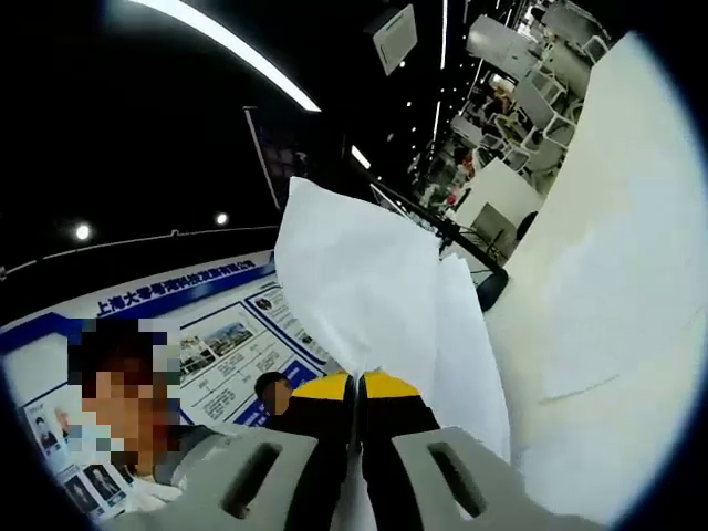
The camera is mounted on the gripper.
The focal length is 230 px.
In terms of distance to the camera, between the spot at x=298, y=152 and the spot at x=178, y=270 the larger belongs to the spot at x=178, y=270.
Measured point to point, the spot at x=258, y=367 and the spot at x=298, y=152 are 5.0 feet apart.
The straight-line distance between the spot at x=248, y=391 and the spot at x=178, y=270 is 4.5 feet.
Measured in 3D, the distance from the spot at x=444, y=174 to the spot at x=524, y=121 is 10.1 feet.
